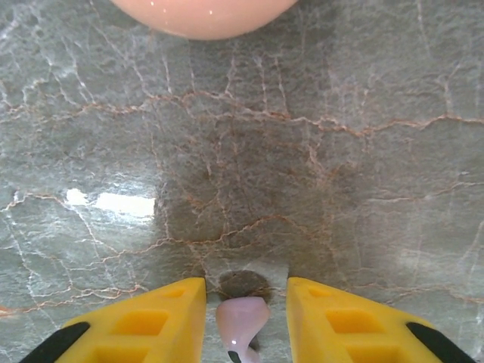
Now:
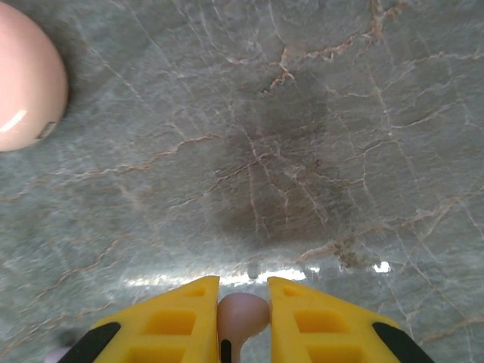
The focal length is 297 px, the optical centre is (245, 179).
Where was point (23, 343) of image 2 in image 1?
[62, 306]
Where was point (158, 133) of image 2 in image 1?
[414, 90]
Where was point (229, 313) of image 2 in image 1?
moved
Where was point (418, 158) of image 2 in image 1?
out of view
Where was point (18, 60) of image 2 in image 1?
out of view
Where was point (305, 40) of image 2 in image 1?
out of view
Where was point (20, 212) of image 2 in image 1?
[121, 136]
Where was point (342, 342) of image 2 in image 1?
on the gripper
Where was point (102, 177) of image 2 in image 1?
[288, 126]
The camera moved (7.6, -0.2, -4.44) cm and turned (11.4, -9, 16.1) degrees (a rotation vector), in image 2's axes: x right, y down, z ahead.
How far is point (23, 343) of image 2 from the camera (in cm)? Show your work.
Match in image 1: (62, 306)
Lens distortion: small
With the camera's turn undone = (62, 306) rotated by (-11.4, 9, -16.1) degrees = (154, 414)
Disparity in x = 154 − 23 = 131 px
Pixels from centre = 154 − 245 = -91 px
Depth = (focal length × move right − pixels from centre × move ahead) / disparity = (297 × 7.6 − (-91) × (-4.44)) / 131 = (2257.2 − 404.04) / 131 = 1853.16 / 131 = 14.1 cm
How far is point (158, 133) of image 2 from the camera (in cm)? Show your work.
Match in image 1: (414, 90)
Lens distortion: small
With the camera's turn undone = (414, 90) rotated by (-11.4, 9, -16.1) degrees = (444, 94)
Disparity in x = 444 − 158 = 286 px
Pixels from centre = 444 − 245 = 199 px
Depth = (focal length × move right − pixels from centre × move ahead) / disparity = (297 × 7.6 − 199 × (-4.44)) / 286 = (2257.2 − (-883.56)) / 286 = 3140.76 / 286 = 11.0 cm
